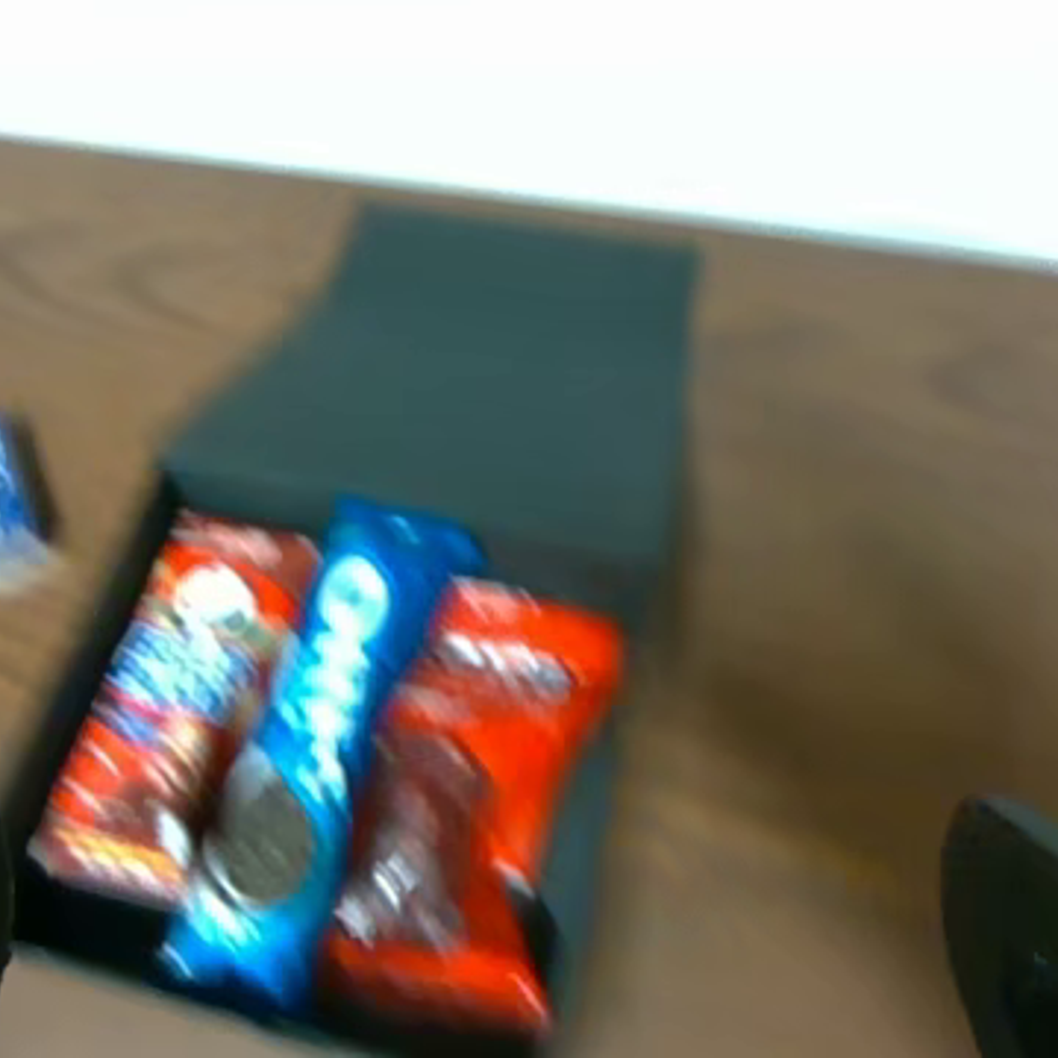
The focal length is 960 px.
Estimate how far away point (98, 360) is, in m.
0.506
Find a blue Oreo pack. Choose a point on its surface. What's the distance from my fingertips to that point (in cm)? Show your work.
Where the fingertips would meet: at (459, 875), depth ≈ 9.5 cm
Blue Oreo pack: at (265, 883), depth ≈ 29.6 cm
Forward = object depth − fingertip depth = 29.6 − 9.5 = 20.1 cm
Right of the fingertips ≈ -6.1 cm
Down from the fingertips ≈ 7.7 cm
Distance = √(forward² + right² + down²) = √(20.1² + (-6.1)² + 7.7²) = 22.4 cm
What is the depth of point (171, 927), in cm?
30.8
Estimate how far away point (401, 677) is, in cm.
34.7
